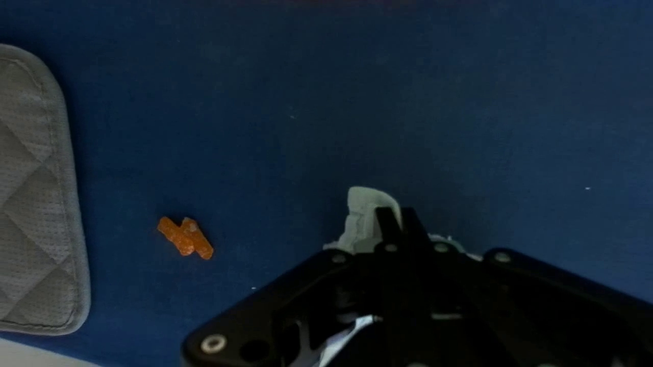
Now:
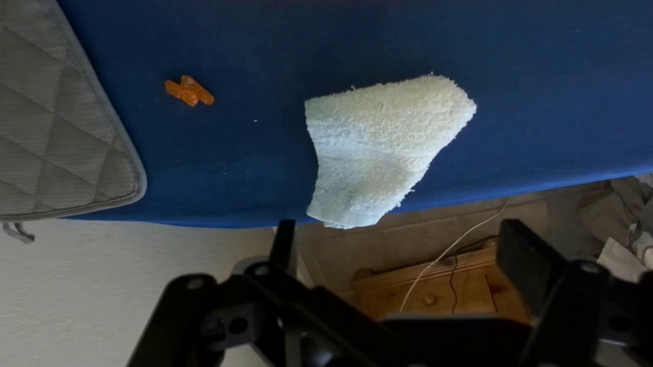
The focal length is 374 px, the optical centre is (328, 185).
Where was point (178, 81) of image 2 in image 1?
[178, 223]
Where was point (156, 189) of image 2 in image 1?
[96, 325]
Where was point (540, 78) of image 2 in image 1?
hidden
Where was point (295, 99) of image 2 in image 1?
hidden
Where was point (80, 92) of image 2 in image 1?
[48, 199]
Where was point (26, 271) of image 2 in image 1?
out of view
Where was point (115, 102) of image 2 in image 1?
[86, 218]
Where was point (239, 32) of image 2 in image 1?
[271, 195]
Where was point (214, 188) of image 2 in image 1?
[171, 345]
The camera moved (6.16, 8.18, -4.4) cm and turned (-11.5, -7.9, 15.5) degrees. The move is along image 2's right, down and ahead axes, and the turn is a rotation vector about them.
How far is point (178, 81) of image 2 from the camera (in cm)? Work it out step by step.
Same point in image 1: (178, 223)
Lens distortion: small
Corrected for the turn = (178, 223) rotated by (11.5, 7.9, -15.5) degrees = (240, 179)
Shift in y = 179 − 81 = 98 px
Pixels from centre = 179 − 185 = -6 px
Depth = (focal length × move down − pixels from centre × move ahead) / shift = (374 × 8.18 − (-6) × (-4.4)) / 98 = (3059.32 − 26.4) / 98 = 3032.92 / 98 = 30.9 cm
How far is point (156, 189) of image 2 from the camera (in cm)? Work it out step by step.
Same point in image 1: (96, 325)
Lens distortion: small
Corrected for the turn = (96, 325) rotated by (11.5, 7.9, -15.5) degrees = (203, 282)
Shift in y = 282 − 189 = 93 px
Pixels from centre = 282 − 185 = 97 px
Depth = (focal length × move down − pixels from centre × move ahead) / shift = (374 × 8.18 − 97 × (-4.4)) / 93 = (3059.32 − (-426.8)) / 93 = 3486.12 / 93 = 37.5 cm
